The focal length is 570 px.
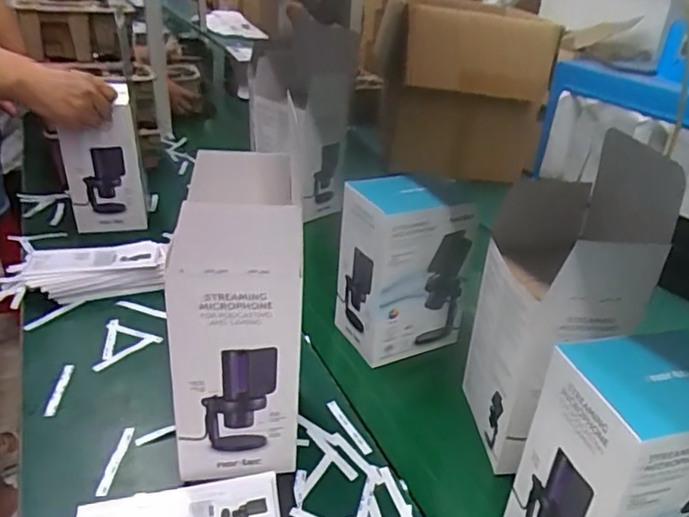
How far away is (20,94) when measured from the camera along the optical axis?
86.8 centimetres

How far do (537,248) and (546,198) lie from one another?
6.4cm

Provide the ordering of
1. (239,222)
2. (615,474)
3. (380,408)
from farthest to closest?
(380,408), (239,222), (615,474)

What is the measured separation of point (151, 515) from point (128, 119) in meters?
0.659

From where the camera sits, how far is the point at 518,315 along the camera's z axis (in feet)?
1.857

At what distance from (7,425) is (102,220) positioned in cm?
104.4

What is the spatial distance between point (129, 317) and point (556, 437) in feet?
2.073

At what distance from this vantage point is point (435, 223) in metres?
0.729

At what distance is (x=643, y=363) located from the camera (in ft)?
1.457

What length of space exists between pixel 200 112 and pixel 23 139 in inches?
19.42

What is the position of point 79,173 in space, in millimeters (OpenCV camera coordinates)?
(-444, -142, 1013)

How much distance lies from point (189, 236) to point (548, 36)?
1.151 m

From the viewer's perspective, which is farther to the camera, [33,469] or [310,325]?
[310,325]

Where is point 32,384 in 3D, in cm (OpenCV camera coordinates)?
(-37.6, 15.4, 73.1)

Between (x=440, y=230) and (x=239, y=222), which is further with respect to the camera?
(x=440, y=230)

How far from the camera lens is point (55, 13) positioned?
1.123m

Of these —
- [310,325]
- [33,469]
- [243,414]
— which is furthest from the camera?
[310,325]

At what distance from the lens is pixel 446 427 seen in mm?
790

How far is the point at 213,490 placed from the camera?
584 mm

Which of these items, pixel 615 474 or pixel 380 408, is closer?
pixel 615 474

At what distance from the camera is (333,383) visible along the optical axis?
75.1cm

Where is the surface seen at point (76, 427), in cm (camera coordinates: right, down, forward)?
(-30.3, 19.3, 67.9)

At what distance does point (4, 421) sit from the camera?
177.5 cm
